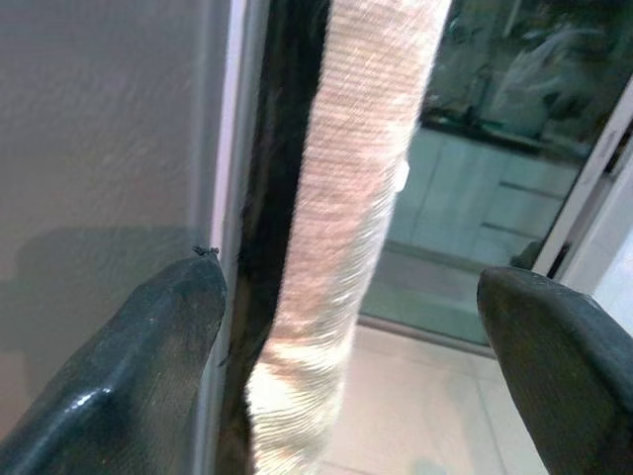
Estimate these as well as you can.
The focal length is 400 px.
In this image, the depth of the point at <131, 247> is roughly 10.2 centimetres.
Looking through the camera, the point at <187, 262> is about 9.5 centimetres away.
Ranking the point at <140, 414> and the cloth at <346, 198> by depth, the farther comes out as the cloth at <346, 198>.
